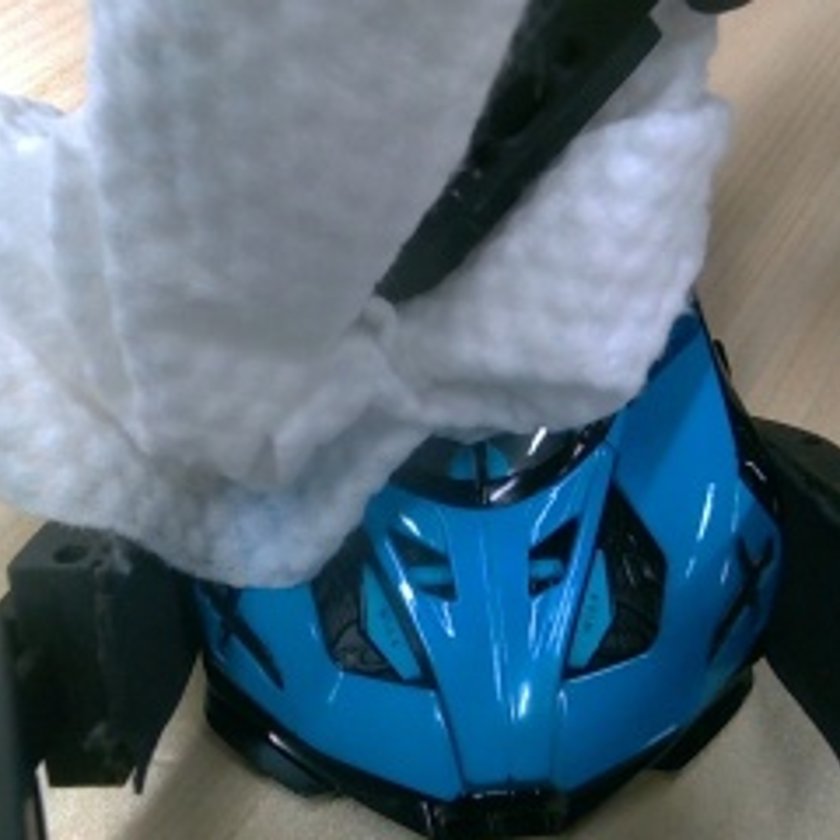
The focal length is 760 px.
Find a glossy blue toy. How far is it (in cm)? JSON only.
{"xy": [505, 656], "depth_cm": 7.9}
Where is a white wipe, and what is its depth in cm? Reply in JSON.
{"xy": [82, 278], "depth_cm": 6.3}
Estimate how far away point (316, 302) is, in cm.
6.2
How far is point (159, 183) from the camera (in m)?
0.05
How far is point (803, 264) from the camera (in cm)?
13.4
